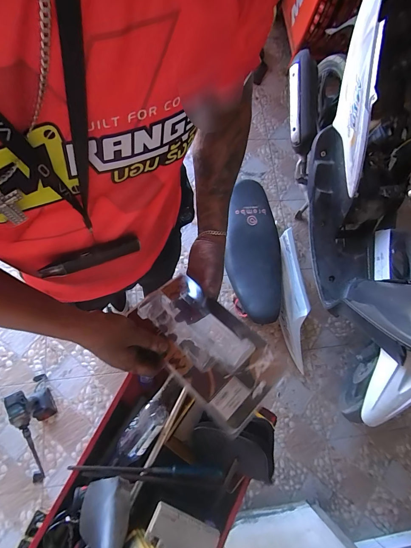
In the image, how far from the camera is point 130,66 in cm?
20.4

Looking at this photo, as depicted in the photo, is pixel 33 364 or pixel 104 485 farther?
pixel 33 364

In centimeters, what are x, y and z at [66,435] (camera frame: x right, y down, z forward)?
(-58.0, 67.2, 119.4)

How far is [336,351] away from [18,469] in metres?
1.457

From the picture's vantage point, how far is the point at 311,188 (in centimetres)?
117.1

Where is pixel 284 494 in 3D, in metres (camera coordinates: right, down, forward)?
(0.335, 0.937, 1.223)

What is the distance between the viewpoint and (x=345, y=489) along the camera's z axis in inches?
48.86

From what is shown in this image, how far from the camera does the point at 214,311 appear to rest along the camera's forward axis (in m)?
0.471

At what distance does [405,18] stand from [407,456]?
1.714m

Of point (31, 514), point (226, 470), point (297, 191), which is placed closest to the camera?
point (226, 470)

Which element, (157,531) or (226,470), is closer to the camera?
(157,531)

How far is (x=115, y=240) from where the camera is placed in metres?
0.351

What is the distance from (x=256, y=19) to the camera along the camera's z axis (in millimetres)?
251

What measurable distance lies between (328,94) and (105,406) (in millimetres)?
1702

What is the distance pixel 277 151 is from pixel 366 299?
975 millimetres

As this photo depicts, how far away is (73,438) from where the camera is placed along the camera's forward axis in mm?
1189

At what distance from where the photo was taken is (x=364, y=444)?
128.4 cm

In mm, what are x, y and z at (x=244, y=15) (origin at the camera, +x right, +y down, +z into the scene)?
(32, -213, 237)

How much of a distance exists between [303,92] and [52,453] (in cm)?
185.4

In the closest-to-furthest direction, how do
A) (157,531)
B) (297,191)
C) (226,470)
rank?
(157,531) → (226,470) → (297,191)

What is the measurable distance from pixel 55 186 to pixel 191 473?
1.944ft

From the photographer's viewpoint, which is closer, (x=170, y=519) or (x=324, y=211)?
(x=170, y=519)

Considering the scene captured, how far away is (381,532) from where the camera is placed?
47.39 inches
